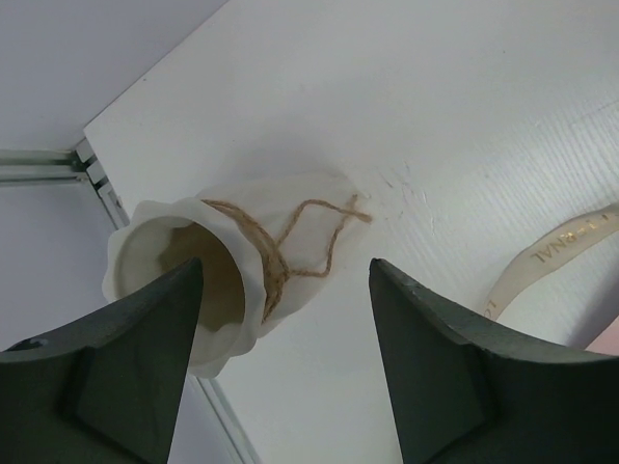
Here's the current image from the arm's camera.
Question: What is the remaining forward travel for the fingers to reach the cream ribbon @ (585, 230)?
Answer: Something like 10.7 centimetres.

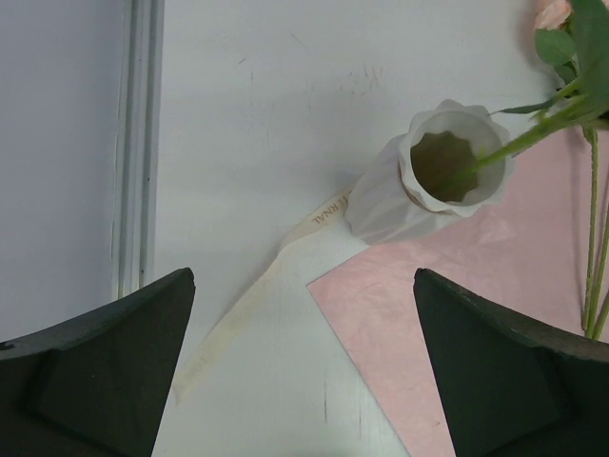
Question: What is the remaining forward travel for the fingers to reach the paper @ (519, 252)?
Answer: Something like 18.7 centimetres.

